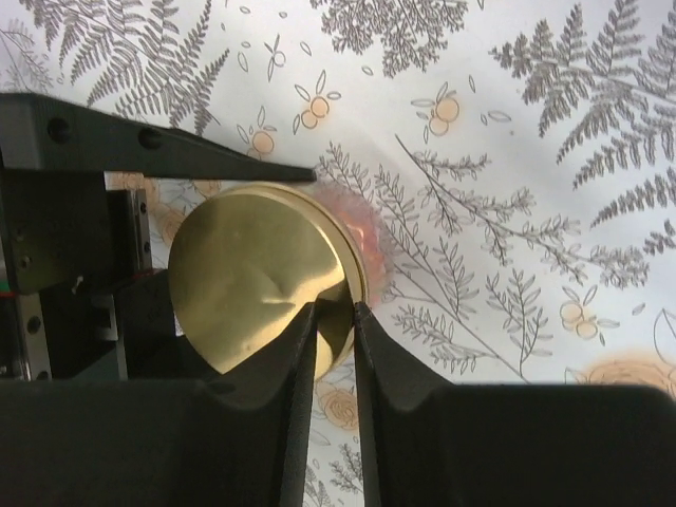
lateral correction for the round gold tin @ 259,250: left
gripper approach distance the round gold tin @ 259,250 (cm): 1.7
